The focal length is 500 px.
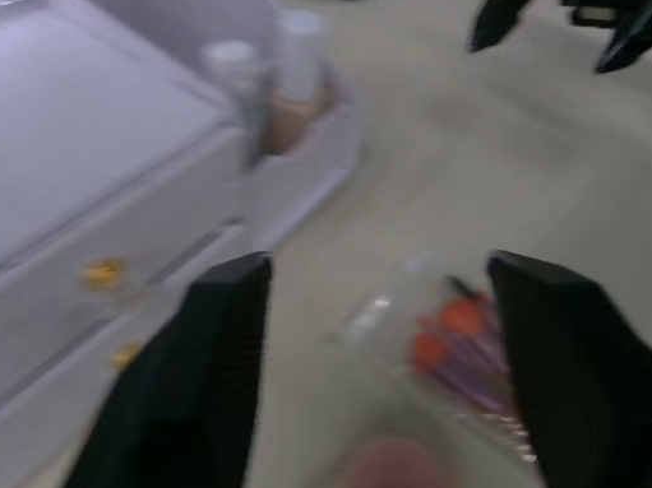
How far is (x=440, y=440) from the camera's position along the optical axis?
0.25 metres

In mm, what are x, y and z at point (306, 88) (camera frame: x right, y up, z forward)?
(-12, 94, 301)

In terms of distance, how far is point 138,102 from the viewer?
0.20m

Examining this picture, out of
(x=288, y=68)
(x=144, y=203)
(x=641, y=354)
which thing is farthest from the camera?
(x=288, y=68)

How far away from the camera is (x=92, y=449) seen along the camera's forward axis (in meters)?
0.06

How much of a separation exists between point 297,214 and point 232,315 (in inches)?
10.25

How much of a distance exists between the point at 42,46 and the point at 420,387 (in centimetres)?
24.6

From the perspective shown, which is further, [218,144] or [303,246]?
[303,246]

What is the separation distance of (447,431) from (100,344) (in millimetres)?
169

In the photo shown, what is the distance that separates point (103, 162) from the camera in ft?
0.59

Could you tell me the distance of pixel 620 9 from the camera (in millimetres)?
291

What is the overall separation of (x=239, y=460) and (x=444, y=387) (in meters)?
0.22

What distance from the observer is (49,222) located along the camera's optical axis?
6.42 inches

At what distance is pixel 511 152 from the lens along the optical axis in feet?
1.30

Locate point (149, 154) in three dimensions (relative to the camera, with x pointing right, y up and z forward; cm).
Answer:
(-6.6, 3.3, 18.7)

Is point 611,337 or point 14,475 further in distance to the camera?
point 14,475

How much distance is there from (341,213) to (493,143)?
0.15m

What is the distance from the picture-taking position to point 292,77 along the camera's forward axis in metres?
0.29

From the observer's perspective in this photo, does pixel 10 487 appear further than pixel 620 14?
No

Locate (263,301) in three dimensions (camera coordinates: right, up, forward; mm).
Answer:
(-11, -10, 88)

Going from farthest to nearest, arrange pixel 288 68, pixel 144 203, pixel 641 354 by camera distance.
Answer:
pixel 288 68, pixel 144 203, pixel 641 354

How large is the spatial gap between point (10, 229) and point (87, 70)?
9.1cm

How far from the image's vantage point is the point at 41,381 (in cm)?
19.8
